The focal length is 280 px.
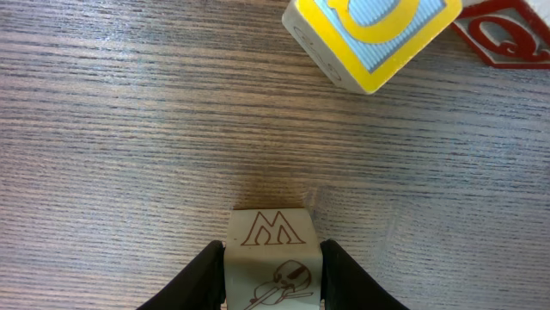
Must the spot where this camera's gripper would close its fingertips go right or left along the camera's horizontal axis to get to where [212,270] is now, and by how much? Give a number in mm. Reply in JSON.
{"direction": "left", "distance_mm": 17}

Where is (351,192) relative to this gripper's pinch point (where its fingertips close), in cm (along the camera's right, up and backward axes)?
(3.1, 1.9, -1.8)

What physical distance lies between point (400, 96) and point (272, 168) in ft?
0.178

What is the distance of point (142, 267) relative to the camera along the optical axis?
0.119 m

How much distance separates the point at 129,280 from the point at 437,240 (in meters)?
0.137

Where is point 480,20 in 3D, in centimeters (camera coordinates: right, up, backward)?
(6.0, 4.0, -8.1)

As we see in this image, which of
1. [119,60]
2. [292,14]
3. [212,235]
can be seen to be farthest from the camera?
[212,235]

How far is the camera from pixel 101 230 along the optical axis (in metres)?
0.113

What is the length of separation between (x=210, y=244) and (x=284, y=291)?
0.087 ft

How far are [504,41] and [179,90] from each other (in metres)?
0.105

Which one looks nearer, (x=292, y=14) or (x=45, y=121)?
(x=292, y=14)

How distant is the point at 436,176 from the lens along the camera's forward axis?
0.114 meters

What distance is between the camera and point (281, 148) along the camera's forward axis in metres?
0.106

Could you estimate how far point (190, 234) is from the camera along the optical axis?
0.116 m

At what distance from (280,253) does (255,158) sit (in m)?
0.038

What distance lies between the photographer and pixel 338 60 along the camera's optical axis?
0.068 meters

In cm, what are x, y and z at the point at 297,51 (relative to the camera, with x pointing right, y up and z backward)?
(0.7, 3.6, -9.6)

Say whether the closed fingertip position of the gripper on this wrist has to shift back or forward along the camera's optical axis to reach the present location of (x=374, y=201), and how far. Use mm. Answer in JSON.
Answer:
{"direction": "forward", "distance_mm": 20}

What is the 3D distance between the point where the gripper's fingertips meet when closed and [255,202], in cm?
2.4

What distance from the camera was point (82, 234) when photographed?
11.3cm

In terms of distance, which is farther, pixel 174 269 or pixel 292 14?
pixel 174 269

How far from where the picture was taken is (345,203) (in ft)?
0.377

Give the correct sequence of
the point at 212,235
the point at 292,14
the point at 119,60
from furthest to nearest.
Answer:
the point at 212,235 > the point at 119,60 > the point at 292,14

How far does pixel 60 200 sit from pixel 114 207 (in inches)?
0.82

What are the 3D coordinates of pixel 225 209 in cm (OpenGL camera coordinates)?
(-2.0, -2.2, -11.3)

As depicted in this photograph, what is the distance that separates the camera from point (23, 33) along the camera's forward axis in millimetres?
91

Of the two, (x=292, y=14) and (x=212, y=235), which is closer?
(x=292, y=14)
